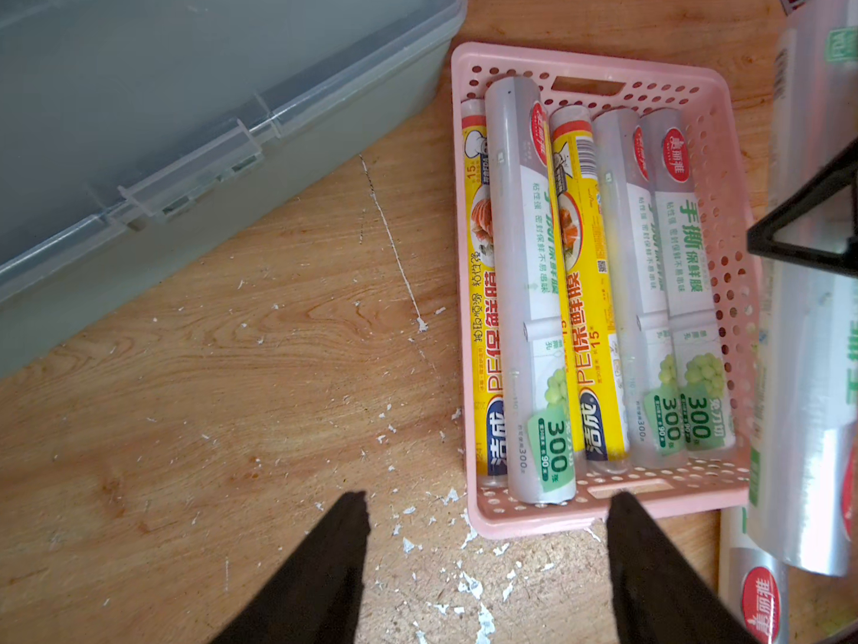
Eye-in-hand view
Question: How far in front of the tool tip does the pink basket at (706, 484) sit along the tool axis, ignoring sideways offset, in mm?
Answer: 136 millimeters.

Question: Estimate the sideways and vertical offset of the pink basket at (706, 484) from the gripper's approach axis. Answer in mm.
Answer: Right: 165 millimeters, then down: 166 millimeters.

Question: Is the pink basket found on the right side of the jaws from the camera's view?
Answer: Yes.

